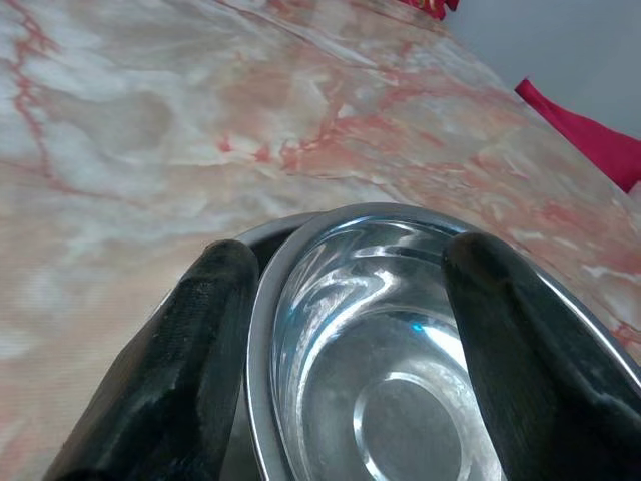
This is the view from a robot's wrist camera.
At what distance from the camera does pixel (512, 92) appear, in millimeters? 591 mm
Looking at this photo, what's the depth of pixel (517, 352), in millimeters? 68 mm
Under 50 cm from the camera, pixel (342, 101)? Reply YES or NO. YES
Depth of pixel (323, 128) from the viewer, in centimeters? 30.4 cm
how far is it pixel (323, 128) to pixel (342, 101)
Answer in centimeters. 6.1 cm
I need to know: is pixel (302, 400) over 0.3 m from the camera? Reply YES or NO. NO
